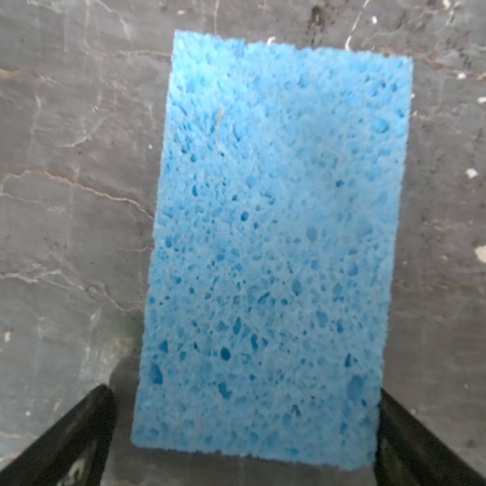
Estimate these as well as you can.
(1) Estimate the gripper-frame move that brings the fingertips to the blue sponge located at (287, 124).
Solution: right: 12 millimetres, up: 81 millimetres and forward: 24 millimetres
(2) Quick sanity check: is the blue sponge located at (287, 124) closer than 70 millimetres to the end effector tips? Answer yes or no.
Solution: no
